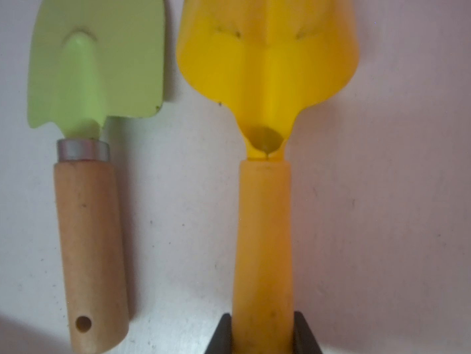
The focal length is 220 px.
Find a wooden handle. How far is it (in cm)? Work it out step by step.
Pixel: (87, 200)
Edges: (83, 160), (101, 352)
Apparent size = sqrt((101 - 83)^2 + (352 - 160)^2) = 193 px
Physical size ≈ 7.9 cm
Distance from the camera = focal length * physical size / apparent size = 220 * 7.9 / 193 = 9.0 cm
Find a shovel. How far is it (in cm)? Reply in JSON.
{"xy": [96, 64], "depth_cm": 9.8}
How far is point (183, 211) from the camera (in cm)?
10.8
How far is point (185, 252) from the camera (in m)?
0.109
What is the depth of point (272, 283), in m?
0.075
